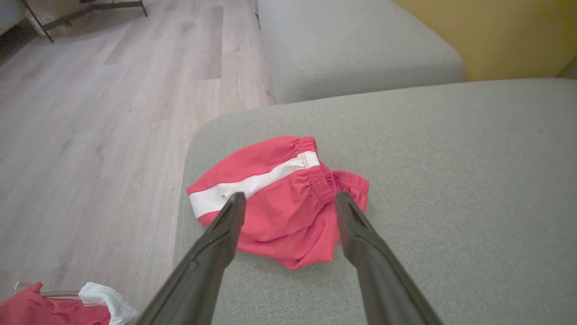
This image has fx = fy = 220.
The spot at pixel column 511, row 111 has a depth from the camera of 514 mm.
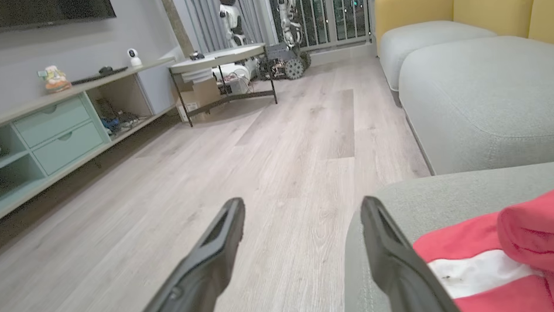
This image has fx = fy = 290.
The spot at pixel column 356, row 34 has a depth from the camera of 3557 mm.
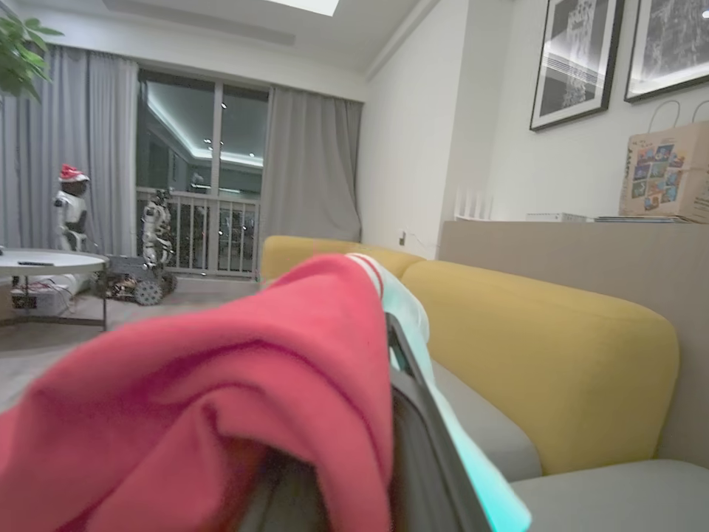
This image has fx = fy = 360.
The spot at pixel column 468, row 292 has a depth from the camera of 1255 mm.
